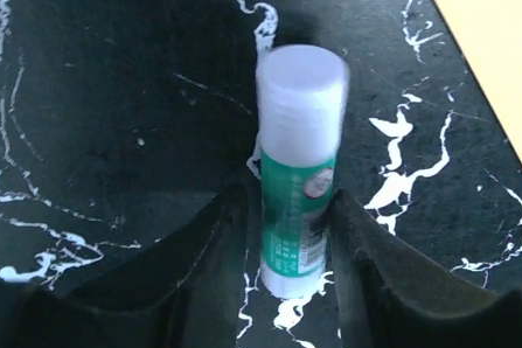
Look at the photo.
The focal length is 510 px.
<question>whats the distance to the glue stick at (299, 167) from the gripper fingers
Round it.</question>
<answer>0.03 m.</answer>
